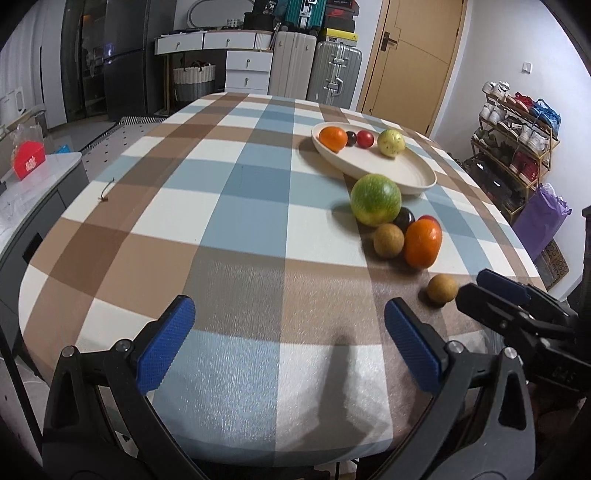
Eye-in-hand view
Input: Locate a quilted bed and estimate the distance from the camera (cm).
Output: I don't see a quilted bed.
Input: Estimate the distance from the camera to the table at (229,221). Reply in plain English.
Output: The table at (229,221) appears at a camera distance of 21.2 centimetres.
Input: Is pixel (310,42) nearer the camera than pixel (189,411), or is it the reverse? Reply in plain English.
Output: In this photo, of pixel (310,42) and pixel (189,411), the one closer to the camera is pixel (189,411).
